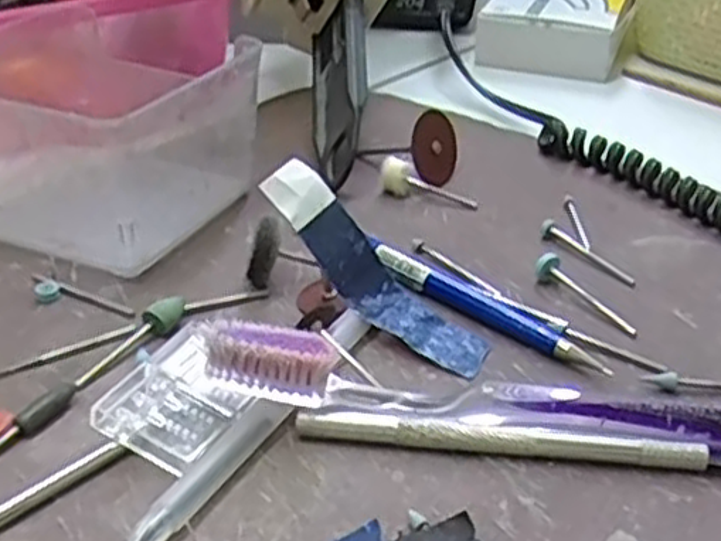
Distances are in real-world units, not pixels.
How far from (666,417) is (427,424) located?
0.223 ft

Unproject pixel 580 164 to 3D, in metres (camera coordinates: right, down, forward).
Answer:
(0.100, -0.048, 0.410)

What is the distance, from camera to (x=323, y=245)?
29.3 cm

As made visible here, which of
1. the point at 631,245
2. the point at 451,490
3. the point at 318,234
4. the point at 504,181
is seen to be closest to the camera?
the point at 451,490

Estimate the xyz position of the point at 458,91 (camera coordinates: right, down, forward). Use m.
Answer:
(0.053, -0.096, 0.489)

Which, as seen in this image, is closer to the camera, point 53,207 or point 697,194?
point 53,207

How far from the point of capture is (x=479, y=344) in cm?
29.4

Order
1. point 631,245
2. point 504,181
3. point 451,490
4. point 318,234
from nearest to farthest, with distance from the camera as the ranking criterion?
point 451,490 < point 318,234 < point 631,245 < point 504,181

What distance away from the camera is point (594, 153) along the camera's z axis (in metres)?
0.408

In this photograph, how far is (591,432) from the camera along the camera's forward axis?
25.1 cm

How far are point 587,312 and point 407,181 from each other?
0.105 m

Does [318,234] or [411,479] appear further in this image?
[318,234]

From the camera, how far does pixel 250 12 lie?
17.39 inches

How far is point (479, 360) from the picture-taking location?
0.944 feet

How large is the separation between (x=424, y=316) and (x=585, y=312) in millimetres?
59

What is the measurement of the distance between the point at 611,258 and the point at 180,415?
17.5 cm

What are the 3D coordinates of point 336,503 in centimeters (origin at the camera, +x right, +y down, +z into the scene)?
(-0.6, 6.1, 23.8)

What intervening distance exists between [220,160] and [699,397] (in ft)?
0.647

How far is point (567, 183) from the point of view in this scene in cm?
39.7

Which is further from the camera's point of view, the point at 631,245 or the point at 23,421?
the point at 631,245

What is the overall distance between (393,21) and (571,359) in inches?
13.61

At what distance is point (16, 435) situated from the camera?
0.839 feet

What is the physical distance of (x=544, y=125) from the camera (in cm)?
42.6
